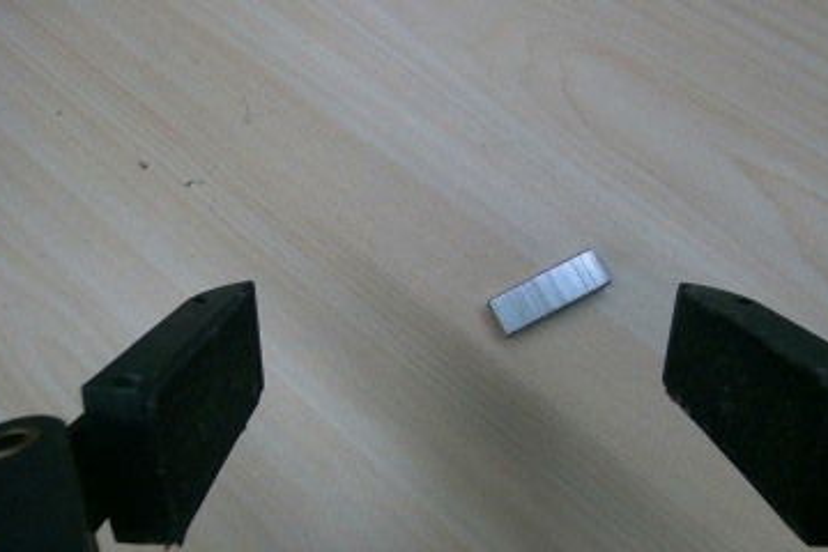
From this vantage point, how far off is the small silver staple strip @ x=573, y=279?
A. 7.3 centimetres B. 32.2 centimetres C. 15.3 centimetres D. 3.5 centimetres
C. 15.3 centimetres
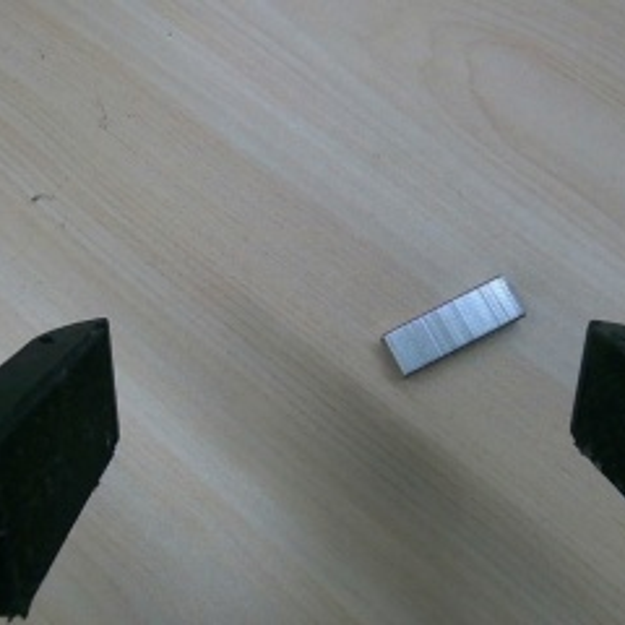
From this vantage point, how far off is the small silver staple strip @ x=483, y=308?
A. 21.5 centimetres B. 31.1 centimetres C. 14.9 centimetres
C. 14.9 centimetres
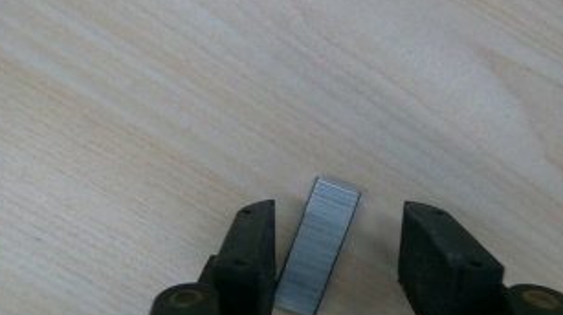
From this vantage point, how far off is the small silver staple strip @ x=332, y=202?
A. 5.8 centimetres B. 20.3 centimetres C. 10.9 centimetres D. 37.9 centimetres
C. 10.9 centimetres
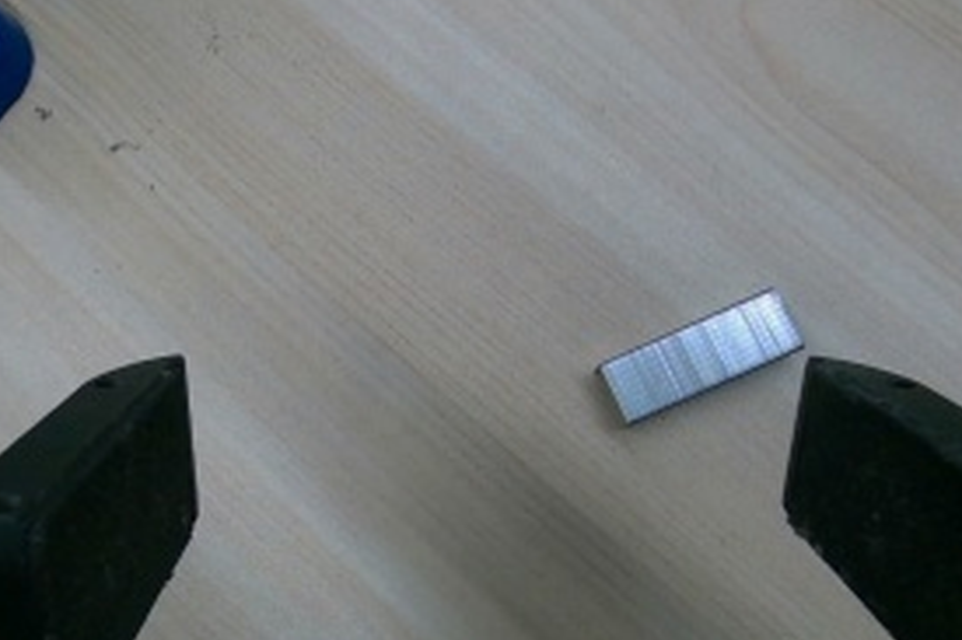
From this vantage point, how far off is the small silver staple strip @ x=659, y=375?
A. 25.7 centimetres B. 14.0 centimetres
B. 14.0 centimetres
